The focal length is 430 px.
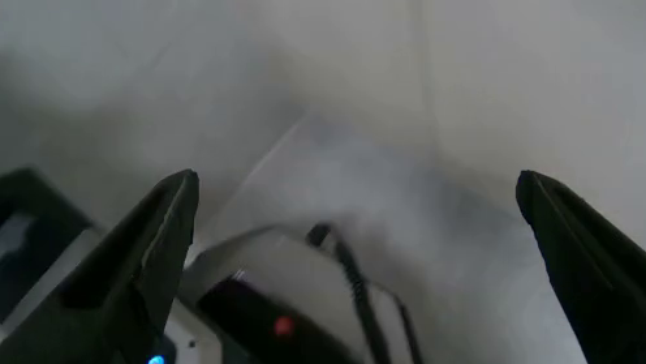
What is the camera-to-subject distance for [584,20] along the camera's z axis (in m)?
0.327

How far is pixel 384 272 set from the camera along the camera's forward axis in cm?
83.0

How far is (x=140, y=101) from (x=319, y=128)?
0.409 metres

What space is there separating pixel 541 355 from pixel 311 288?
386 mm

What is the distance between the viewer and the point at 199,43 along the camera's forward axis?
0.785m

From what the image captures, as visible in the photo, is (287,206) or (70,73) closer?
(70,73)

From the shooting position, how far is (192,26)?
0.762m

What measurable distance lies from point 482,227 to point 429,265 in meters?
0.121

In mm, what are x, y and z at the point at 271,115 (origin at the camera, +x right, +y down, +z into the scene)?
(-116, -152, 986)

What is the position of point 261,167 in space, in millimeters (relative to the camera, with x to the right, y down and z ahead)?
(-151, -34, 1056)

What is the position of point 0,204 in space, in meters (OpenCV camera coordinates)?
(-0.408, 0.028, 0.543)

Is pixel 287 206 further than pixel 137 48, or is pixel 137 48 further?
pixel 287 206

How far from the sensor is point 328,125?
1.016 meters

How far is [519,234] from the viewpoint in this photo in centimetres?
75.3

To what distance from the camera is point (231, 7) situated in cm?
78.5

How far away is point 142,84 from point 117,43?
0.081 meters

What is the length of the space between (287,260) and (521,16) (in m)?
0.471

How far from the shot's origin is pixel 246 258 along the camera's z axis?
27.58 inches

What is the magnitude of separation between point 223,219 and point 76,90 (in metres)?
0.465

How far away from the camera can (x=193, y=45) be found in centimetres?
77.8
